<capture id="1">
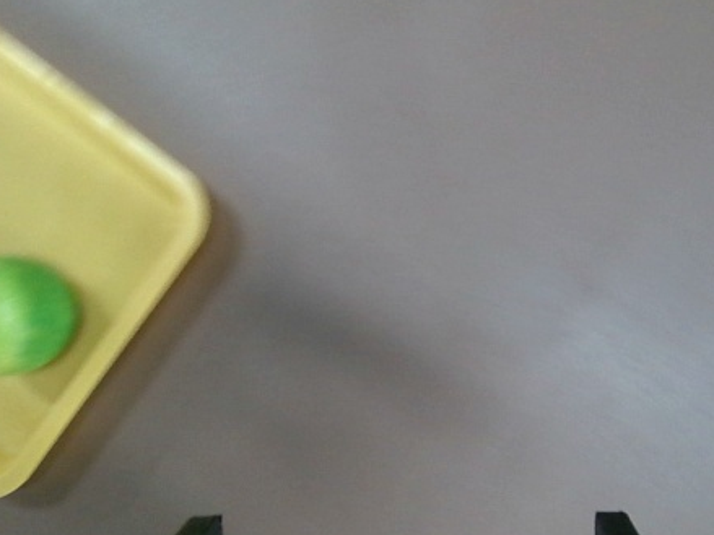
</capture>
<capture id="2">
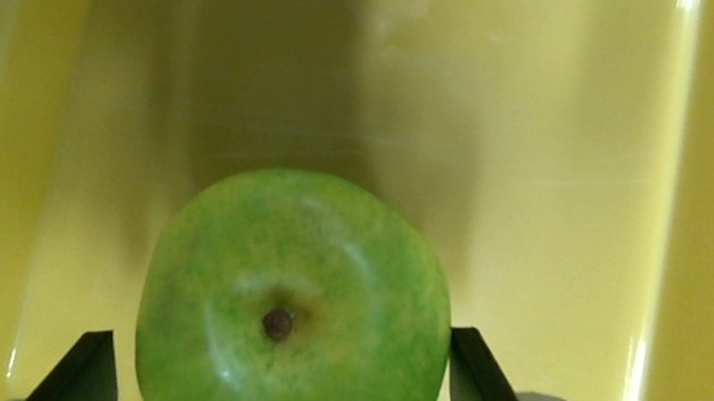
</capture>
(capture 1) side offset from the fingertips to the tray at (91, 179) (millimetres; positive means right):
-245
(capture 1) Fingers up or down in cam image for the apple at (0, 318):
up
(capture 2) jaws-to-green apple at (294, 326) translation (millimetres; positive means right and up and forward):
[+5, +20, -33]
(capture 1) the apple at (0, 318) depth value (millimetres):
382
